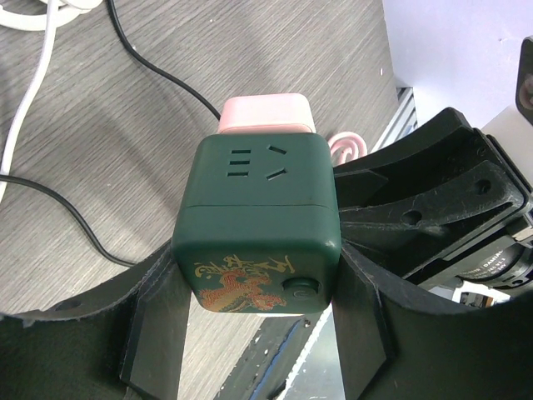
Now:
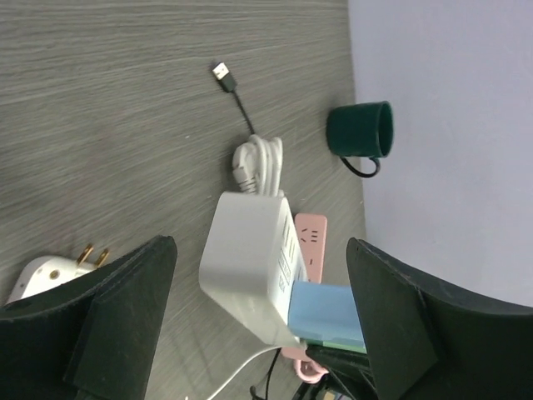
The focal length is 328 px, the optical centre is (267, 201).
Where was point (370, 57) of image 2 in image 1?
out of view
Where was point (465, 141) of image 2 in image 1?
out of view
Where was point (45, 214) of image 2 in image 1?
out of view
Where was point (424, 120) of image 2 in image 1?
out of view
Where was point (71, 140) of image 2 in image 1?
out of view
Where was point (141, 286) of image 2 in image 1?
on the gripper
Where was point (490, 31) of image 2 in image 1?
out of view
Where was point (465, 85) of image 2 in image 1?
out of view
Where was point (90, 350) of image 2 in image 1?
on the gripper
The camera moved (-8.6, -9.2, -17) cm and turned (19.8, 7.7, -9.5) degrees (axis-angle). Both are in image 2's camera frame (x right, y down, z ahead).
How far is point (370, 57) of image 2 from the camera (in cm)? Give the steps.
Same point in image 1: out of view, so can't triangulate
Estimated depth ≈ 61.2 cm
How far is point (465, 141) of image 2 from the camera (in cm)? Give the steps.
Same point in image 1: out of view, so can't triangulate
Estimated depth ≈ 58.7 cm
